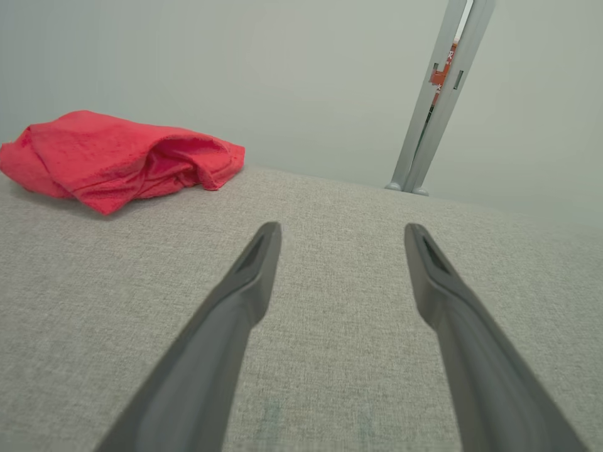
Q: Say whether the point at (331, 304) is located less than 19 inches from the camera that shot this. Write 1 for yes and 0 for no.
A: 1
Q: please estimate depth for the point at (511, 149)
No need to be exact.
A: 24 inches
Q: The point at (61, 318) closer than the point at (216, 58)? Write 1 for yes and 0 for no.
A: 1
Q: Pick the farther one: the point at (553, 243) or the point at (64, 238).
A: The point at (553, 243)
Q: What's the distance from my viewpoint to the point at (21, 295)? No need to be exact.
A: 8 inches
